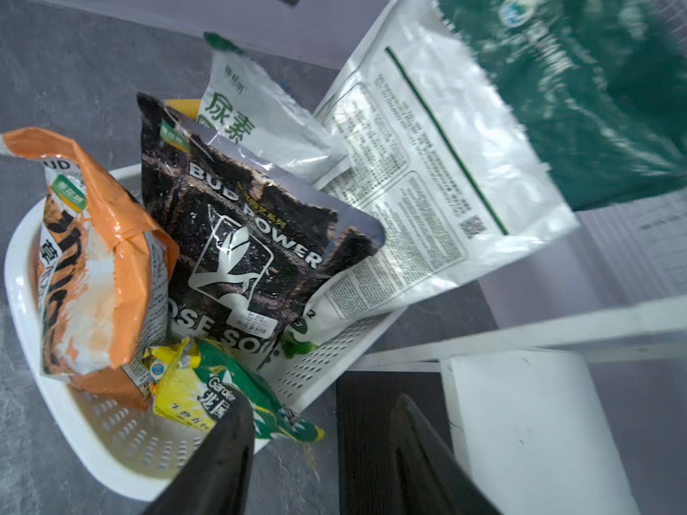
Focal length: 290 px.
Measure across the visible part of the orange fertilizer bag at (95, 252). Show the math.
Real span ≈ 19.0 cm
Edges: (68, 138), (133, 405)
Span in pixels = sqrt((133 - 68)^2 + (405 - 138)^2) = 275 px
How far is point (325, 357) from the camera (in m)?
0.300
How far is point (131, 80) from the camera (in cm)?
38.3
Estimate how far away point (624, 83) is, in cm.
16.2
